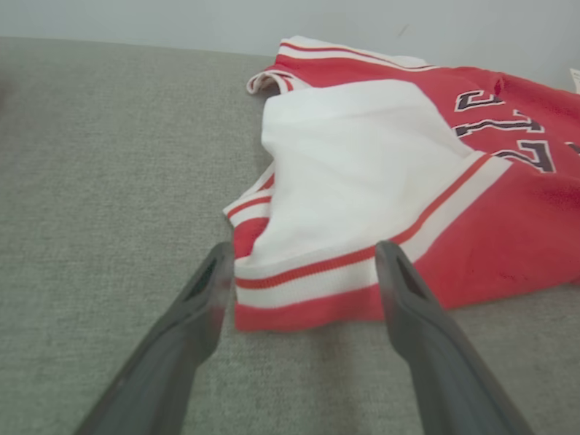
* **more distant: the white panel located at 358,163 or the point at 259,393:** the white panel located at 358,163
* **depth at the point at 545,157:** 21.9 cm
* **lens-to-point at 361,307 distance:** 12.6 cm
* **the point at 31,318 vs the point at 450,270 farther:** the point at 450,270
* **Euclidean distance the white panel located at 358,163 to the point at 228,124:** 9.6 cm
